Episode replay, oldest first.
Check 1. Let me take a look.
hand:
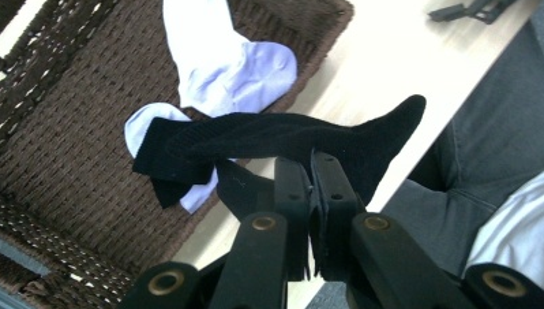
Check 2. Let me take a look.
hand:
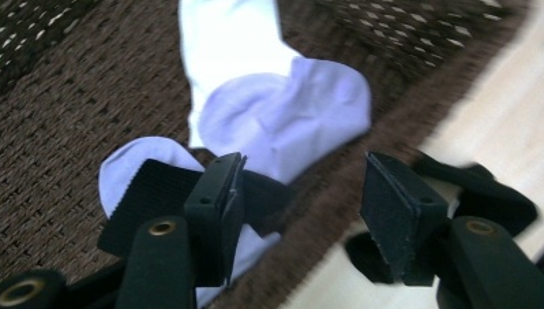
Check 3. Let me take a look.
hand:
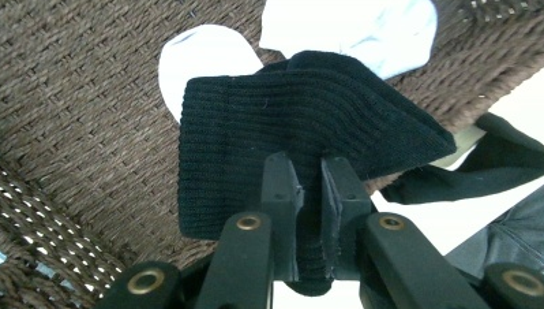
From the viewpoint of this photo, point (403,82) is 26 centimetres away.
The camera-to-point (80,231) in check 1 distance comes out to 37 centimetres.
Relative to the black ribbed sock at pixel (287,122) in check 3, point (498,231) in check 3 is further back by 34 centimetres.
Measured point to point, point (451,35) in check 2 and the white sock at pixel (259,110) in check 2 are 13 centimetres apart.
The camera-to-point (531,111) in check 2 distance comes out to 27 centimetres.
